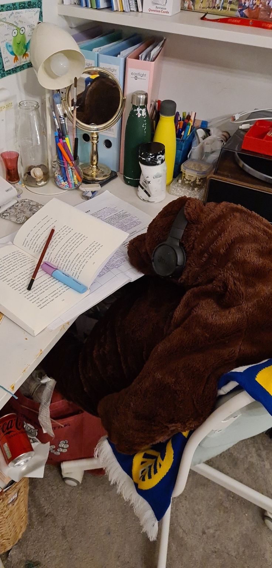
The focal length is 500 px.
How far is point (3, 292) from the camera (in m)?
0.893
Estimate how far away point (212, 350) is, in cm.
76.6
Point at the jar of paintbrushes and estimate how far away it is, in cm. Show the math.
Pixel: (65, 151)
Edges: (57, 93), (71, 189)
Size in the image = √((71 - 57)² + (189 - 93)²) = 97 px
True size ≈ 22.8 cm
Distance = focal length · true size / size in the image = 500 · 22.8 / 97 = 117.5 cm
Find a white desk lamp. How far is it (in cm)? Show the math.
Pixel: (53, 71)
Edges: (50, 193), (55, 27)
Size in the image = √((55 - 50)² + (193 - 27)²) = 166 px
True size ≈ 35.5 cm
Distance = focal length · true size / size in the image = 500 · 35.5 / 166 = 106.9 cm
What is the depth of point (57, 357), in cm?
111.4
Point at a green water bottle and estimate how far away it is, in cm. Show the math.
Pixel: (136, 137)
Edges: (129, 184), (142, 91)
Size in the image = √((142 - 129)² + (184 - 91)²) = 94 px
True size ≈ 22.4 cm
Distance = focal length · true size / size in the image = 500 · 22.4 / 94 = 119.1 cm
